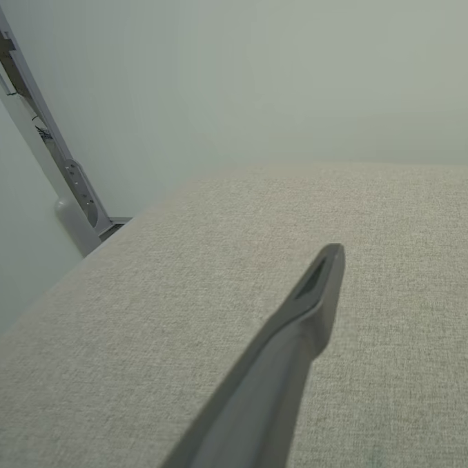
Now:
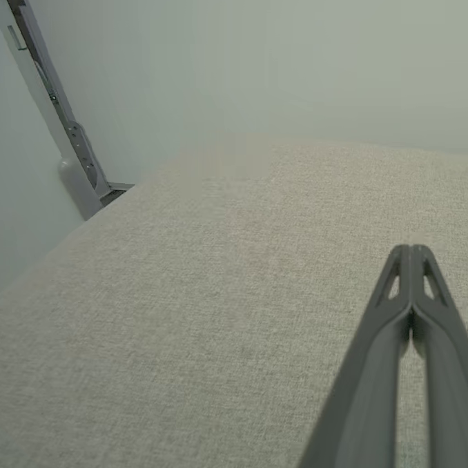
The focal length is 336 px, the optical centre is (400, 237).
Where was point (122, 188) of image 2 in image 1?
[122, 222]
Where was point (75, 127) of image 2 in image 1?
[73, 165]
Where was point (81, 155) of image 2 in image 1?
[80, 193]
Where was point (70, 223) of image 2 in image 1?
[69, 262]
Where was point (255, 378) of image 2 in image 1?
hidden
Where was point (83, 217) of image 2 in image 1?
[82, 254]
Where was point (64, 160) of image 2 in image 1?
[60, 200]
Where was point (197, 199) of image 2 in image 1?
[183, 238]
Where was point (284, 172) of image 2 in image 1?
[272, 201]
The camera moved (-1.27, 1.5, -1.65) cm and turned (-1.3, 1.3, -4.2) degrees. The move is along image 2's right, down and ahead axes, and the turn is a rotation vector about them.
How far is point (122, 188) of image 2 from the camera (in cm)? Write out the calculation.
Match in image 1: (122, 222)
Lens distortion: too large to triangulate
Depth ≈ 87.6 cm
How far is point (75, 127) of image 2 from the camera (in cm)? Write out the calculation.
Match in image 1: (73, 165)
Lens distortion: too large to triangulate
Depth ≈ 77.5 cm
